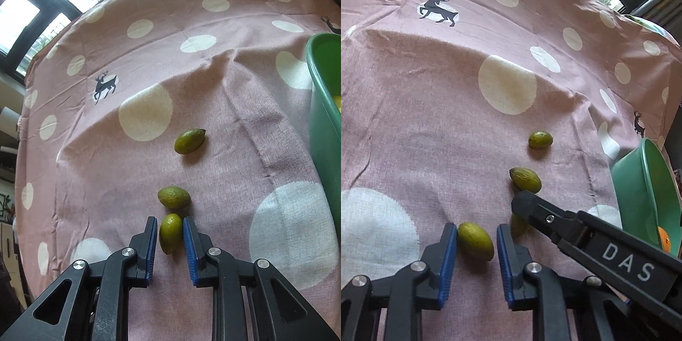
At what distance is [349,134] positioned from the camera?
0.096 m

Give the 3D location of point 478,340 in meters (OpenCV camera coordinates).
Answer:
(-0.016, 0.113, 0.094)

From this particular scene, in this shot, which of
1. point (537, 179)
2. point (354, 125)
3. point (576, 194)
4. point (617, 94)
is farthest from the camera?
point (617, 94)

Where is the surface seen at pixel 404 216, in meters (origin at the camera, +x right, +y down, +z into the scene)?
(-0.065, 0.028, 0.106)

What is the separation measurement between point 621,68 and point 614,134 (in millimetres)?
311

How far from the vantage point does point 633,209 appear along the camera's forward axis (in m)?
0.173

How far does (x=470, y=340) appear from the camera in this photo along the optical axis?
3.61 inches

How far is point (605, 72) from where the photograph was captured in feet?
1.521

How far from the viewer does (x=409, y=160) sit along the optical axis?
0.122m

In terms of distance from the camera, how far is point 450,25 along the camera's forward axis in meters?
0.208

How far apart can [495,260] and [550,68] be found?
0.308 m

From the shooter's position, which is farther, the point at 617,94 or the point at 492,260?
the point at 617,94

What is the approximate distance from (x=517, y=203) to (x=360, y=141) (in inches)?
4.55

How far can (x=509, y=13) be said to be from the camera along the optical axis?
0.306 metres

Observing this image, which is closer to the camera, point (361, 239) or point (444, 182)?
point (361, 239)

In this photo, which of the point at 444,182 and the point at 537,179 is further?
the point at 537,179

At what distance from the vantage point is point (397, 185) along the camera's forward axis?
0.364 feet

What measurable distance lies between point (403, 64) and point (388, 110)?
0.047 meters

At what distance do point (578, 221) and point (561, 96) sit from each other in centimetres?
18.7

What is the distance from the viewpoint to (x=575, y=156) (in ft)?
0.669

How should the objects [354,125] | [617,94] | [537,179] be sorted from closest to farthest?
[354,125] < [537,179] < [617,94]

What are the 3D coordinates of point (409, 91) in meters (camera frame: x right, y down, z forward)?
(-0.078, -0.065, 0.133)

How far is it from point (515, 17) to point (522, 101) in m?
0.266
